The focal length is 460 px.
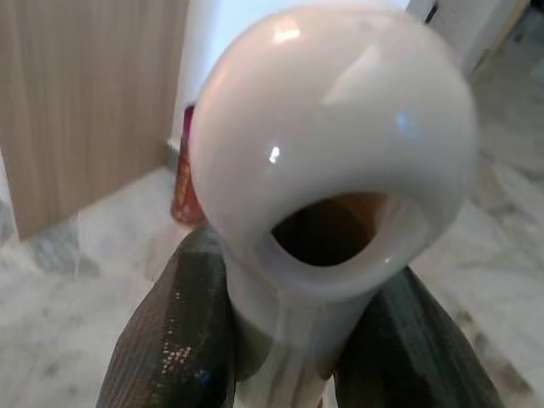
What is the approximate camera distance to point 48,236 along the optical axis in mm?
1009

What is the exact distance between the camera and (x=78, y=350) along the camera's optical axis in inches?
33.98

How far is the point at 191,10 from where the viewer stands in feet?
3.28

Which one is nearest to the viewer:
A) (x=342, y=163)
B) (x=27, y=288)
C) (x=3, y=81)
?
(x=342, y=163)

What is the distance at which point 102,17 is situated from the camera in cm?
83.0

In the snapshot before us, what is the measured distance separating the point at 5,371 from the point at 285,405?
3.025 feet

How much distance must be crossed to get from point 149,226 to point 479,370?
1.10 meters

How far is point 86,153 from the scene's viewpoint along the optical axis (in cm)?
99.2

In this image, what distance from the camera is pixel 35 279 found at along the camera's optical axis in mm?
930

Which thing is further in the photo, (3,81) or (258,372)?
(3,81)

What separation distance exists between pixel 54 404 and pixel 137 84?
26.56 inches

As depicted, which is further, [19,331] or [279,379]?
[19,331]

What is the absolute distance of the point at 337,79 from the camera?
6.4 centimetres

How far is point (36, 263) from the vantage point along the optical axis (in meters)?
0.95

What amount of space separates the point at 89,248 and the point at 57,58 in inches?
16.83

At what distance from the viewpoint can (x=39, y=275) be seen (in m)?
0.94

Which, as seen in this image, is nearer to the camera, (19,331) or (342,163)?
(342,163)

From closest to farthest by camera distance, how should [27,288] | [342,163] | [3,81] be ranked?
[342,163], [3,81], [27,288]

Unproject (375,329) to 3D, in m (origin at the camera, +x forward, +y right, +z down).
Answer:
(0.067, 0.015, 0.018)

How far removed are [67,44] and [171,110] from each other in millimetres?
382

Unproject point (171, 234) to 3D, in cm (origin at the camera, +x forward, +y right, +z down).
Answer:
(111.6, -25.1, 7.7)

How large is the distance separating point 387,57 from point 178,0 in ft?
3.32

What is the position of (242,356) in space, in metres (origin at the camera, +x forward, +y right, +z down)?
(0.075, -0.005, 0.025)
